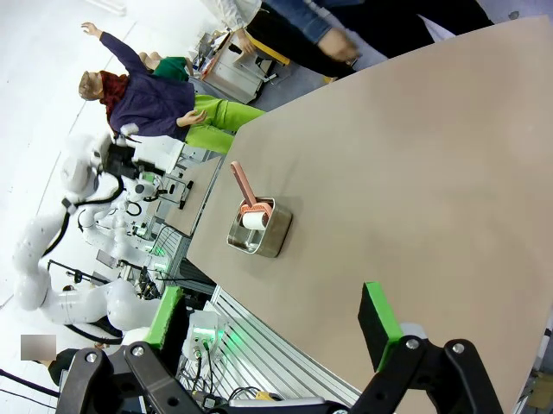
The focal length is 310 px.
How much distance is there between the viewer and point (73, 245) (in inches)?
139.77

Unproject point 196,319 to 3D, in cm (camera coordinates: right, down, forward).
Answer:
(-28.1, 37.4, 102.7)

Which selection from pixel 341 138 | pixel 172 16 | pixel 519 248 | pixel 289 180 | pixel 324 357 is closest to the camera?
pixel 519 248

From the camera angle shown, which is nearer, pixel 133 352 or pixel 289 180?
pixel 133 352

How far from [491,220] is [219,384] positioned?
3.028 feet

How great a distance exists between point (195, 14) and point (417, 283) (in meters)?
4.954

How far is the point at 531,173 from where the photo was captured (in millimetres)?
278

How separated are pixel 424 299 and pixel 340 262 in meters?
0.176

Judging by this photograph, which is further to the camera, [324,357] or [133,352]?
[324,357]

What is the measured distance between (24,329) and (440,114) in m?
4.777

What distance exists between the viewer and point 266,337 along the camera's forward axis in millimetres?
822

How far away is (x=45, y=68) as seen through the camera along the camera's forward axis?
133.61 inches

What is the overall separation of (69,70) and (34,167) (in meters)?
1.531

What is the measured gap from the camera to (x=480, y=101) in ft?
1.217

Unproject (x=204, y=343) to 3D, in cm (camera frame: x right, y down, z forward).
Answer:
(-25.1, 45.3, 99.9)

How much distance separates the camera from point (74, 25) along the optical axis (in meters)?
3.567

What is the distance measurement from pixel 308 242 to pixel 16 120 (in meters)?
4.802

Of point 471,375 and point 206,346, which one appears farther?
point 206,346

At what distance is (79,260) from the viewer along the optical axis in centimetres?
356.9

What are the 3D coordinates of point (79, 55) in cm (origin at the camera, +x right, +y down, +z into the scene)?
(-300.1, -237.4, 366.1)

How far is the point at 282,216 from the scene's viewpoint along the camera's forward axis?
0.650 metres

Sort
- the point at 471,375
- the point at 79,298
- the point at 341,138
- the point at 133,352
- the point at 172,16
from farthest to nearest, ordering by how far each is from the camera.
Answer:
the point at 172,16
the point at 79,298
the point at 341,138
the point at 133,352
the point at 471,375

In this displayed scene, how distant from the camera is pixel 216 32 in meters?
4.170
